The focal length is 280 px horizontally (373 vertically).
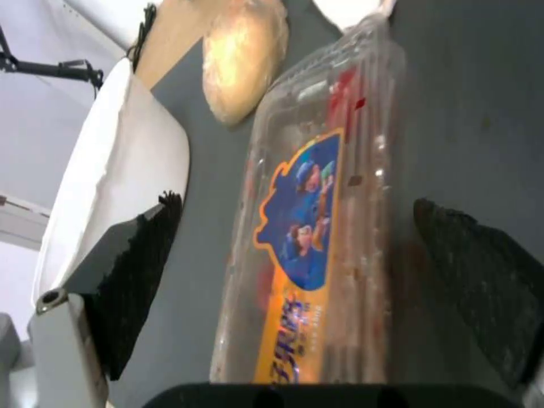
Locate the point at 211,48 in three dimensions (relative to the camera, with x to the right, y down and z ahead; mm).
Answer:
(-57, -106, 249)

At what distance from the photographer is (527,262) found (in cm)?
7.5

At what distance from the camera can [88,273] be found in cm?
7.6

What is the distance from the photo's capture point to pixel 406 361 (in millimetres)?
127

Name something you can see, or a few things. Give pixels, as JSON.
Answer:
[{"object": "tray", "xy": [317, 226]}]

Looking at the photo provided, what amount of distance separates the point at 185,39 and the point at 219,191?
1.051 feet

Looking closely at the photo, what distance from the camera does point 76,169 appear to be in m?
0.408

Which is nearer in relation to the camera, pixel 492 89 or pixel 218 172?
pixel 492 89

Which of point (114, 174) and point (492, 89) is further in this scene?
point (114, 174)

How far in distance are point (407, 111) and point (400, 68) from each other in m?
0.024

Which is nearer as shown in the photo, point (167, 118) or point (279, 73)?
point (279, 73)

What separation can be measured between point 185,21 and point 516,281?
22.86 inches

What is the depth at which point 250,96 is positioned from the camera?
0.844 feet

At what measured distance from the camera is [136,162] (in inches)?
10.90

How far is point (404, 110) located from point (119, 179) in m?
0.247

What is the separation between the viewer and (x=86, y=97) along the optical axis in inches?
41.47

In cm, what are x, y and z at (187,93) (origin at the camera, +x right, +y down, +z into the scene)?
(-12.6, -12.1, 40.3)

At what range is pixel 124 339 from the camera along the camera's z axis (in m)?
0.079
